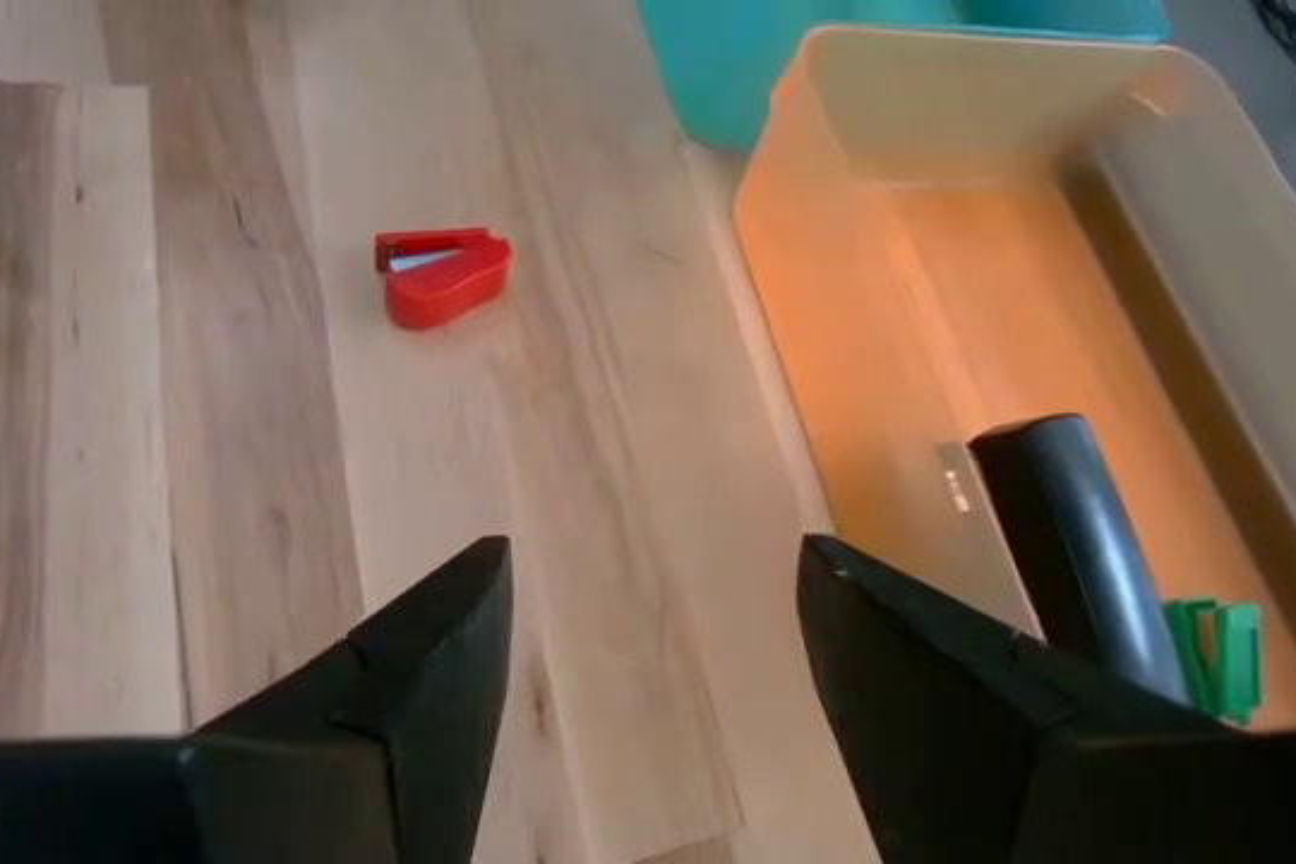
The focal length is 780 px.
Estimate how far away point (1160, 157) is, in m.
0.307
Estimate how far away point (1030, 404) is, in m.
0.283
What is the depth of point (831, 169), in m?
0.222
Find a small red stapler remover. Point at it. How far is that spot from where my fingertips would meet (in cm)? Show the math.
Where the fingertips would meet: at (663, 566), depth: about 10.9 cm
Small red stapler remover: at (442, 267), depth: about 22.5 cm
Forward = object depth - fingertip depth = 22.5 - 10.9 = 11.6 cm
Right of the fingertips: about -5.2 cm
Down from the fingertips: about -6.6 cm
Straight-line distance = sqrt(forward^2 + right^2 + down^2) = sqrt(11.6^2 + (-5.2)^2 + (-6.6)^2) = 14.3 cm
